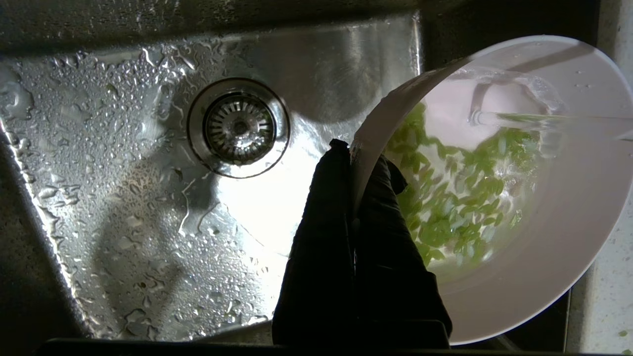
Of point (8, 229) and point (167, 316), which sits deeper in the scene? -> Point (167, 316).
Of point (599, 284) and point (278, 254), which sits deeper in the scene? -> Point (278, 254).
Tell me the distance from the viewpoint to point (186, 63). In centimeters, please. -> 33.1 cm.
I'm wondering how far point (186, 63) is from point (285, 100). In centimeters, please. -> 10.9 cm.
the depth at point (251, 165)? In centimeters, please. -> 37.9 cm.
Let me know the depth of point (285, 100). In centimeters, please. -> 36.6 cm.
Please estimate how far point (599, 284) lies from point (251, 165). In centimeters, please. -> 35.5 cm.
